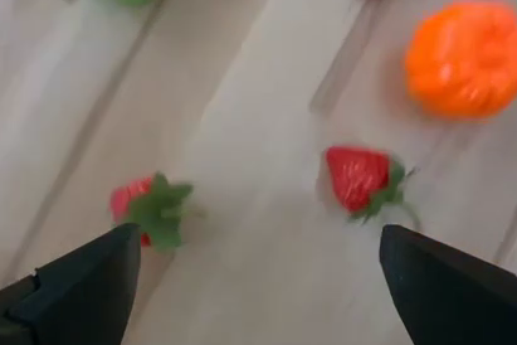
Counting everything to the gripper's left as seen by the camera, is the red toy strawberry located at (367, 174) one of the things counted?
no
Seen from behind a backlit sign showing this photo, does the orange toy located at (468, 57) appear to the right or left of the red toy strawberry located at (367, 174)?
left
